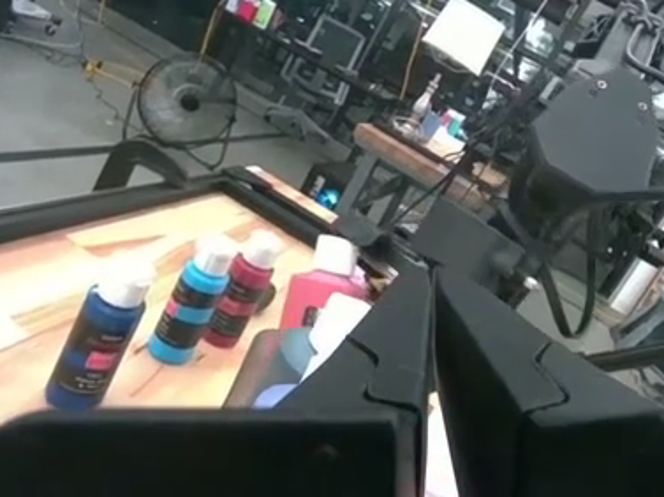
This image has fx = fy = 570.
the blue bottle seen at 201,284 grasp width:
3.2 cm
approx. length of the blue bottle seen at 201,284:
10.3 cm
